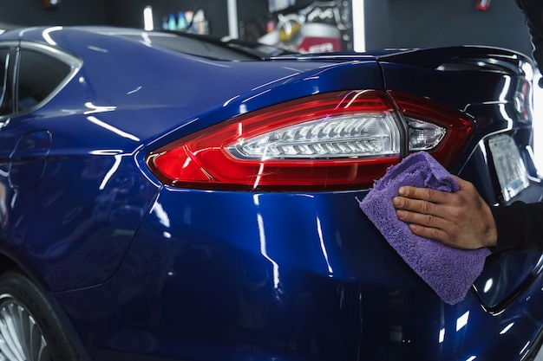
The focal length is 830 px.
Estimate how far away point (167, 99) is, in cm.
148.4
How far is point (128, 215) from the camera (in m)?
1.43
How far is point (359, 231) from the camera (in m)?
1.32
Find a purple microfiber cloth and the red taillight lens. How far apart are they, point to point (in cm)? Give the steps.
Purple microfiber cloth: pixel (415, 247), depth ~ 133.6 cm
Red taillight lens: pixel (306, 143), depth ~ 136.5 cm
Difference in the image plane ~ 24.1 cm
Depth difference = 136.5 - 133.6 = 2.9 cm
Distance = sqrt(difference in the image plane**2 + depth difference**2) = sqrt(24.1**2 + 2.9**2) = 24.3 cm
